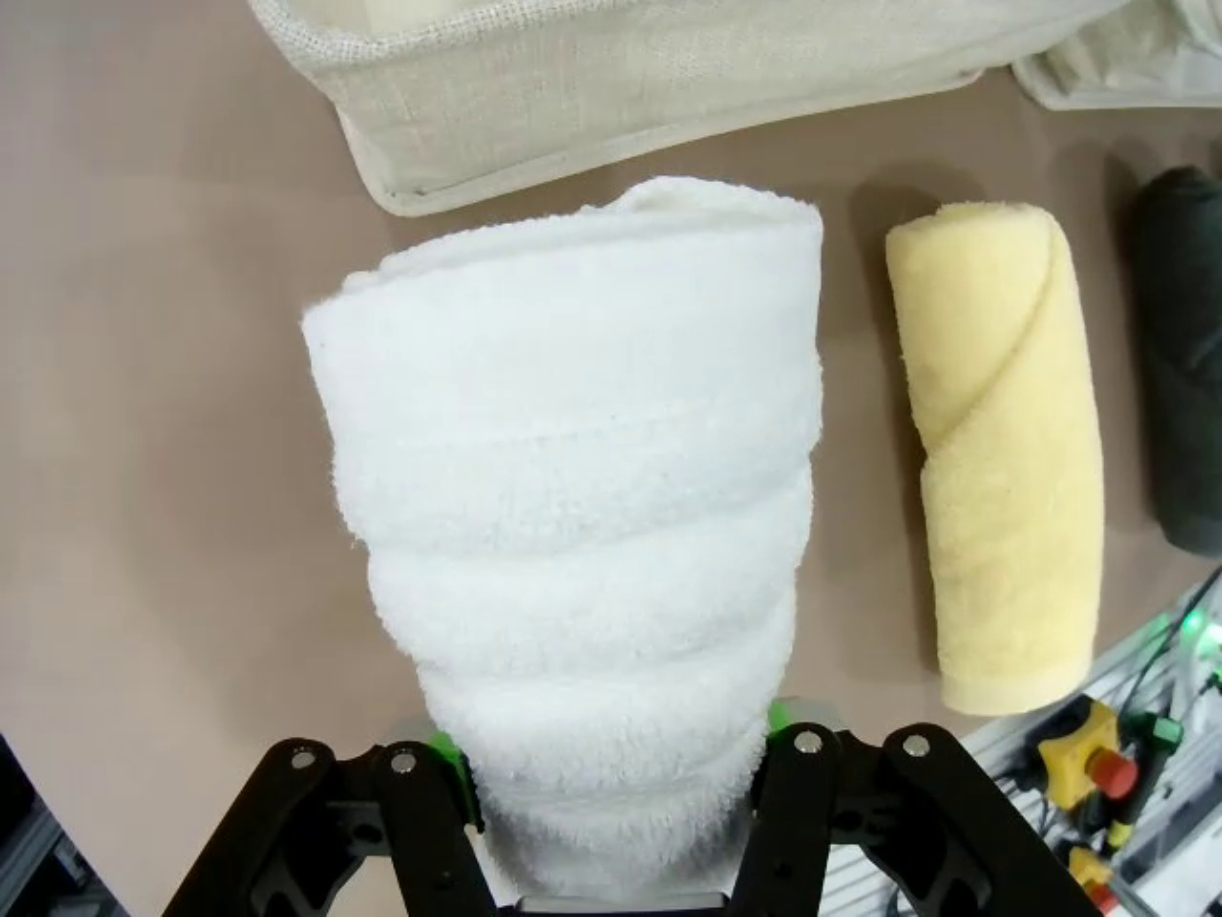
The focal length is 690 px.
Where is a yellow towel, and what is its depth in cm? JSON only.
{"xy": [982, 272], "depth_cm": 21.5}
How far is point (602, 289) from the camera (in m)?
0.072
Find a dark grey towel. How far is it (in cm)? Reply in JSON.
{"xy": [1177, 211], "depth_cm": 24.2}
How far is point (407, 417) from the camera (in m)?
0.079
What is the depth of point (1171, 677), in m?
0.549
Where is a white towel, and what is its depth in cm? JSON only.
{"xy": [569, 402], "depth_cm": 7.5}
